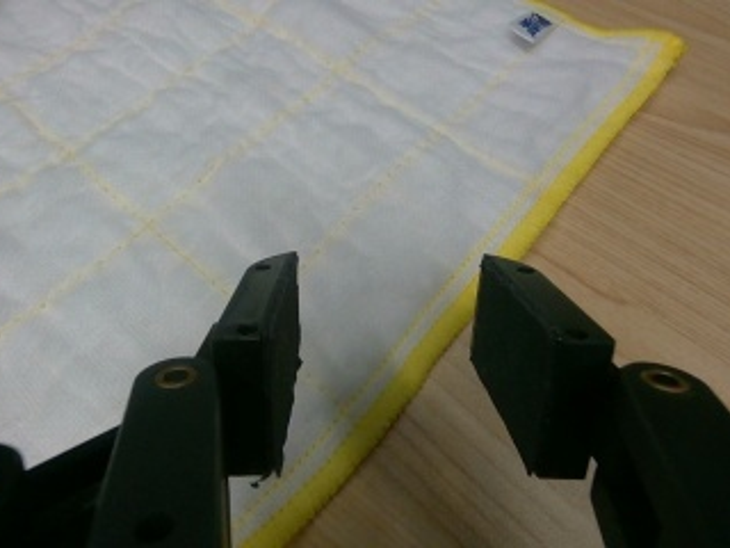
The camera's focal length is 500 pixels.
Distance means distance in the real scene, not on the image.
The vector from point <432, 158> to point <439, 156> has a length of 0.003 meters.
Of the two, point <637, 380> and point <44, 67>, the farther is point <44, 67>.
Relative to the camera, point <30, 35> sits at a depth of 0.192 meters.
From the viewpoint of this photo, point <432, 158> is 0.170 meters away.
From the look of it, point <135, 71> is 0.183 meters from the camera.
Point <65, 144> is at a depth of 0.163 meters.
